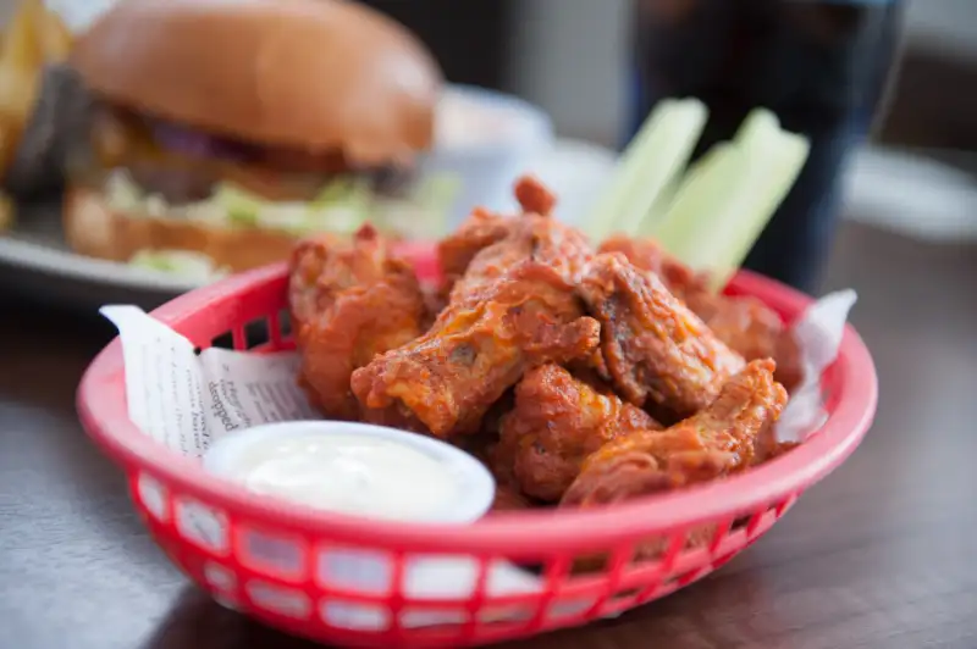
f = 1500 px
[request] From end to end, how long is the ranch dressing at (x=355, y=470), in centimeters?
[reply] 6.4 centimeters.
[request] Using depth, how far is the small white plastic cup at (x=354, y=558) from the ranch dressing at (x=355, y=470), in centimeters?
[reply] 3.2 centimeters.
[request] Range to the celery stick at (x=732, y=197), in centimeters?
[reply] 49.2 centimeters.
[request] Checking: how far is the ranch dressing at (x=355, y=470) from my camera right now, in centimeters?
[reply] 33.5 centimeters.
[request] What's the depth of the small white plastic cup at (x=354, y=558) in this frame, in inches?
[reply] 12.1 inches.
